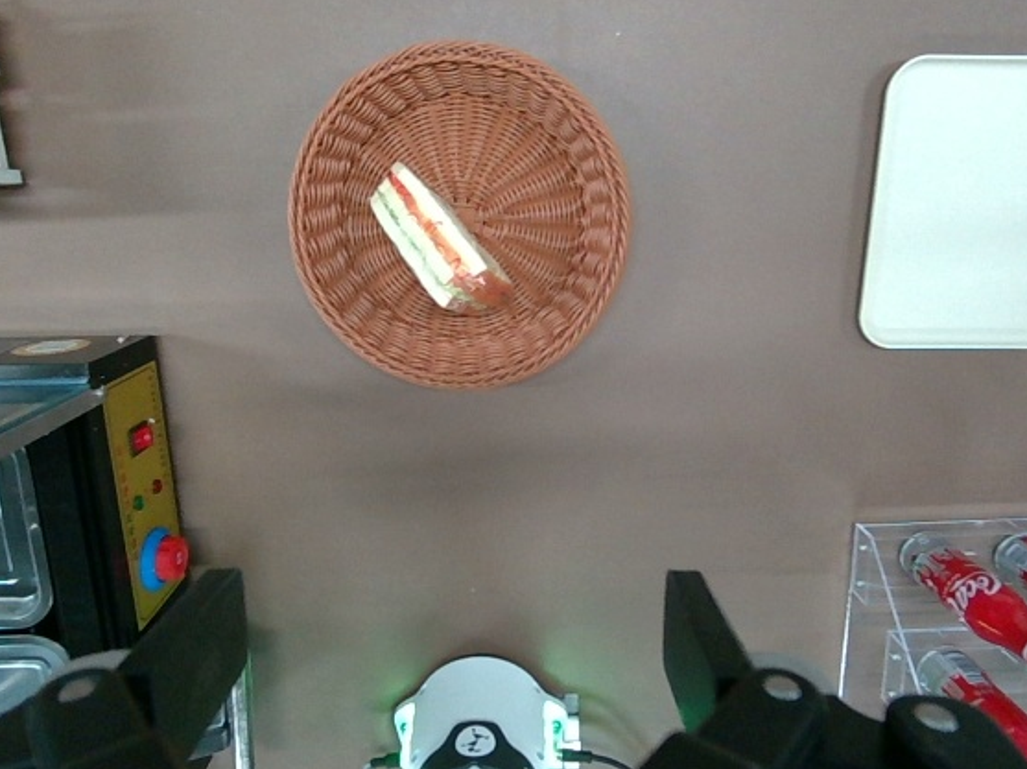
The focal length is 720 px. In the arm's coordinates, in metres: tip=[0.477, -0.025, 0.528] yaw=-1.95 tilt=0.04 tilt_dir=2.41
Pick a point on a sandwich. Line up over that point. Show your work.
Sandwich: at (443, 236)
Spot straight below the gripper: (504, 300)
Offset right in the picture ~ -0.047 m
Offset up in the picture ~ 0.059 m
Picture right, in the arm's axes = (cos(yaw), sin(yaw)) = (cos(-1.95), sin(-1.95)) = (-0.370, -0.929)
Picture up, in the arm's axes = (-sin(yaw), cos(yaw)) = (0.929, -0.370)
Move = offset right * picture right + offset up * picture up = -0.047 * (-0.370, -0.929) + 0.059 * (0.929, -0.370) = (0.072, 0.022) m
New position = tip + move = (0.477, -0.025) + (0.072, 0.022) = (0.549, -0.003) m
Distance to move = sqrt(0.072**2 + 0.022**2) = 0.075 m
Lined up already (within 0.02 m)? 0.075 >= 0.02, so no
